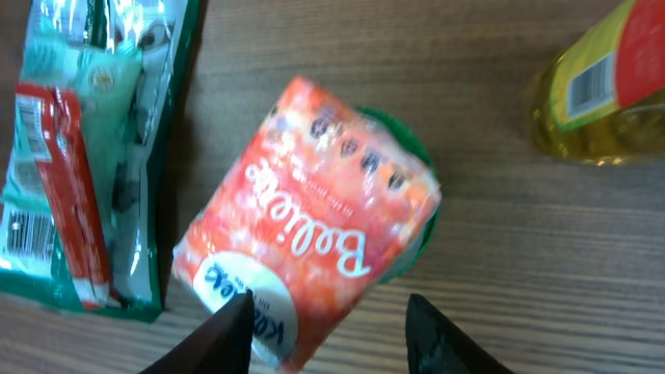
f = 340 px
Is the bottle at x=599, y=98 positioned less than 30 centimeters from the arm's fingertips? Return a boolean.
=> True
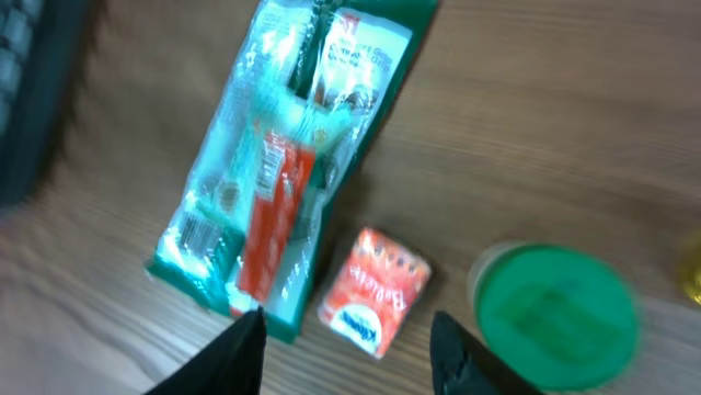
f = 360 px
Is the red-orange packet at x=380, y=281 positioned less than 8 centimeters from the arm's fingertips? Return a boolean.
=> False
